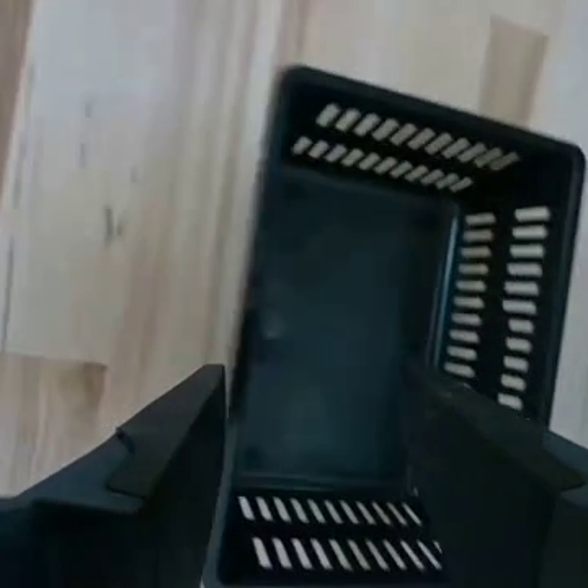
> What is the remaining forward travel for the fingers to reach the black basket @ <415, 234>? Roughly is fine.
0.12m.
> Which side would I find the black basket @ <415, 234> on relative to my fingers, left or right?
Right.
